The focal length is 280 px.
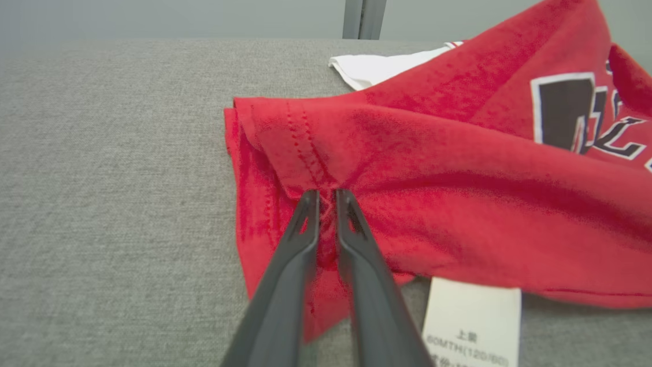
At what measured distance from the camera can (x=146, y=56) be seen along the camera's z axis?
218 mm

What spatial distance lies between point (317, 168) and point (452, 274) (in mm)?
62

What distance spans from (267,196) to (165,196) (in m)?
0.05

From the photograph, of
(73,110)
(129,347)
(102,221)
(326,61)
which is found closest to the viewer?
(129,347)

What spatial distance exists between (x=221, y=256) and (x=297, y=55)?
18.3cm

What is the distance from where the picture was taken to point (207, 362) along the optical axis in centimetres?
8.6

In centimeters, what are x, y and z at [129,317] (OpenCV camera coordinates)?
(-6.7, 4.6, 9.2)

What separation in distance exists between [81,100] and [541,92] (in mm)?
252

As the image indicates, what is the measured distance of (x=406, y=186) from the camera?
111 millimetres

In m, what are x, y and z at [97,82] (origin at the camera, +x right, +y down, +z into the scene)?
(-0.160, -0.071, 0.186)

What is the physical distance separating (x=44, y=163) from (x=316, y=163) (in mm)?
142

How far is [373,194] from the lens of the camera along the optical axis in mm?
112

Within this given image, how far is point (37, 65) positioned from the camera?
0.668 feet

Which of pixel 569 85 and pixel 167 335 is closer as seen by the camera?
pixel 167 335

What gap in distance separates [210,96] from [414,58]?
0.16 metres

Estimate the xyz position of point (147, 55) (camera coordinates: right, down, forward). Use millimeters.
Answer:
(-145, -104, 220)

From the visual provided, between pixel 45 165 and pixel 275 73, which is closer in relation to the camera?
pixel 45 165

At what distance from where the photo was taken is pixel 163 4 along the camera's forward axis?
18.03 inches

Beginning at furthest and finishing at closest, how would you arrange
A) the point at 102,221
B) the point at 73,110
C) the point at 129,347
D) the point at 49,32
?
the point at 49,32, the point at 73,110, the point at 102,221, the point at 129,347

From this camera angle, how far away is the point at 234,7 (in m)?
0.48

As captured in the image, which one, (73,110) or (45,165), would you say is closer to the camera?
(45,165)

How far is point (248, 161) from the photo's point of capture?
0.418 feet

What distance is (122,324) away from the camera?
0.297 ft
